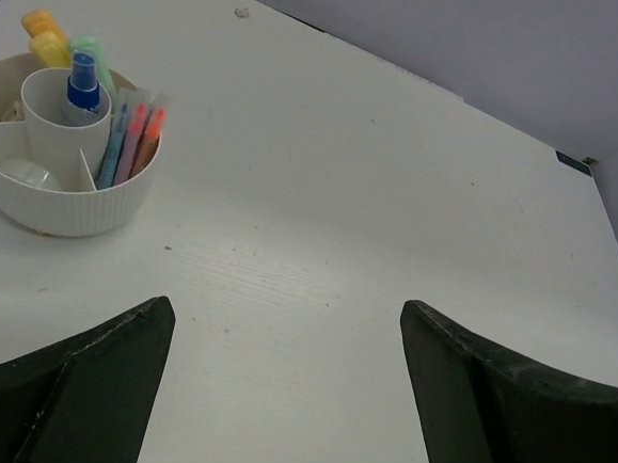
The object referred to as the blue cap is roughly forty-one millimetres long.
